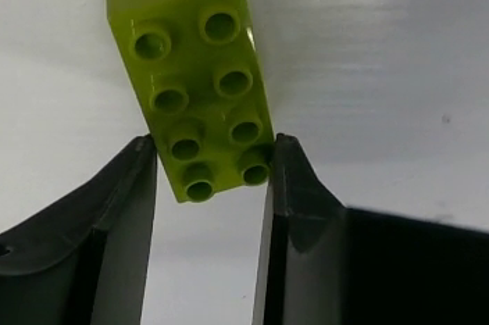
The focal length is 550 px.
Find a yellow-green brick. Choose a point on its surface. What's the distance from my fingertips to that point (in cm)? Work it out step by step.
Where the fingertips would meet: pixel (186, 152), depth ≈ 14.9 cm
Yellow-green brick: pixel (178, 13), depth ≈ 12.5 cm
Forward = object depth − fingertip depth = 12.5 − 14.9 = -2.4 cm
Right of the fingertips ≈ -0.1 cm
Down from the fingertips ≈ -3.5 cm
Total distance = √(forward² + right² + down²) = √((-2.4)² + (-0.1)² + (-3.5)²) = 4.2 cm
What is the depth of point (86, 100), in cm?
16.6
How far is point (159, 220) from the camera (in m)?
0.205
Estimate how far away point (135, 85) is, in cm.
13.5
